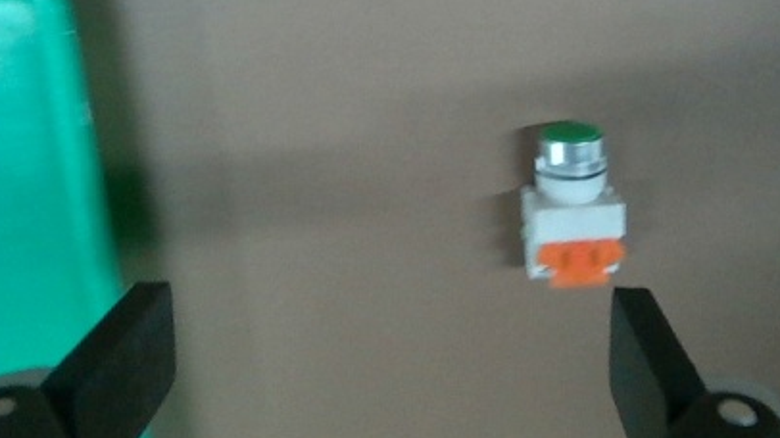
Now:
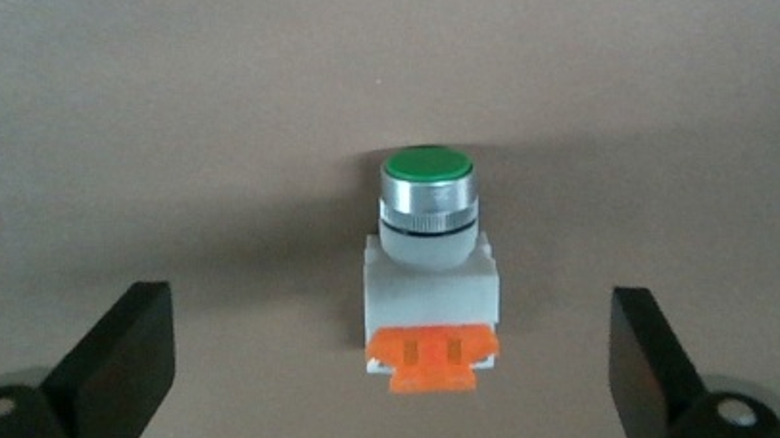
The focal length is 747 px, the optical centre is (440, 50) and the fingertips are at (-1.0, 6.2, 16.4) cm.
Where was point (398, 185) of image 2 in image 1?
[551, 145]
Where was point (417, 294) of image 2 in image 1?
[567, 219]
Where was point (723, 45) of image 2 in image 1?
[764, 35]
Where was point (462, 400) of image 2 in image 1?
[598, 293]
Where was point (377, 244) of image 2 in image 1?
[534, 189]
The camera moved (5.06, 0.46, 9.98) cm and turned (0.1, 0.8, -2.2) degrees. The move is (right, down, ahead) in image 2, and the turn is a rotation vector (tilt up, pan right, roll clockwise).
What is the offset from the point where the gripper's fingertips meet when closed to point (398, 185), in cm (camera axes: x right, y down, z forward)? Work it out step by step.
Match in image 1: (551, 145)
Lens distortion: small
With the camera's turn undone = (551, 145) rotated by (-0.1, -0.8, 2.2) degrees = (537, 150)
Parallax in x = 537 − 398 = 139 px
Pixels from centre = 537 − 440 = 97 px
Depth = (focal length × move right − pixels from centre × move ahead) / parallax = (747 × 5.06 − 97 × 9.98) / 139 = (3779.82 − 968.06) / 139 = 2811.76 / 139 = 20.2 cm
Right of the camera = (x − centre x) × depth / focal length = (398 − 440) × 20.2 / 747 = -1.1 cm
Down from the camera = (y − centre y) × depth / focal length = (185 − 50) × 20.2 / 747 = 3.7 cm
From the fingertips = (right, down, depth) − fingertips = (-1.1, 3.7, 20.2) − (-1.0, 6.2, 16.4) = (-0.1, -2.5, 3.8) cm
If I closed now, would that point be between the fingertips? no
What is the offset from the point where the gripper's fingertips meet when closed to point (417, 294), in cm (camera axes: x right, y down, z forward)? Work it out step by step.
Match in image 1: (567, 219)
Lens distortion: small
With the camera's turn undone = (567, 219) rotated by (-0.1, -0.8, 2.2) degrees = (550, 225)
Parallax in x = 550 − 417 = 133 px
Pixels from centre = 550 − 440 = 110 px
Depth = (focal length × move right − pixels from centre × move ahead) / parallax = (747 × 5.06 − 110 × 9.98) / 133 = (3779.82 − 1097.8) / 133 = 2682.02 / 133 = 20.2 cm
Right of the camera = (x − centre x) × depth / focal length = (417 − 440) × 20.2 / 747 = -0.6 cm
Down from the camera = (y − centre y) × depth / focal length = (294 − 50) × 20.2 / 747 = 6.6 cm
From the fingertips = (right, down, depth) − fingertips = (-0.6, 6.6, 20.2) − (-1.0, 6.2, 16.4) = (0.4, 0.4, 3.8) cm
If I closed now, would that point be between the fingertips? no
